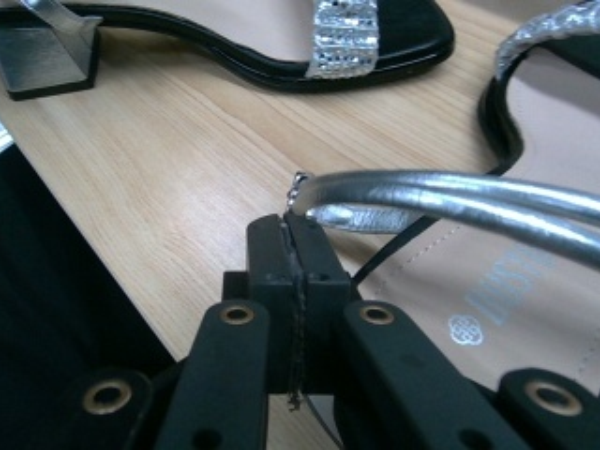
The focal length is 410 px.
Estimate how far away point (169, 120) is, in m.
0.203
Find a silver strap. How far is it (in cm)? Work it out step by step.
Pixel: (334, 27)
Edges: (314, 39), (377, 39)
Span in pixels = 377 − 314 = 63 px
True span ≈ 2.9 cm
Depth = focal length × true span ÷ span in pixels = 410 × 2.9 ÷ 63 = 18.9 cm
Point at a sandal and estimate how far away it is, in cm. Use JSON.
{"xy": [364, 30], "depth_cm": 18.1}
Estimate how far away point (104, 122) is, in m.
0.207
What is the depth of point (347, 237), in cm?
15.6
